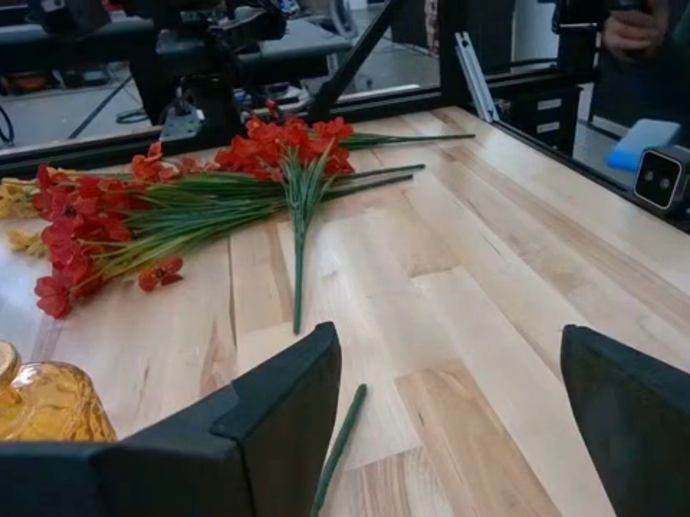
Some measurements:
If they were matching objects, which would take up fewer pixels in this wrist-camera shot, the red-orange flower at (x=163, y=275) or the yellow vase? the red-orange flower
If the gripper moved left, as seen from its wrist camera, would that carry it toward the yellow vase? yes
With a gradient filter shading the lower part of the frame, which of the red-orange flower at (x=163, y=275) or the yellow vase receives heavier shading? the yellow vase
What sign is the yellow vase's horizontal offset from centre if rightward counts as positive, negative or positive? negative
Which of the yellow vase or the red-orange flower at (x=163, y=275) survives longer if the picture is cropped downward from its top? the yellow vase
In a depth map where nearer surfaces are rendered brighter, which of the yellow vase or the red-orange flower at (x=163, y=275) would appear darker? the red-orange flower
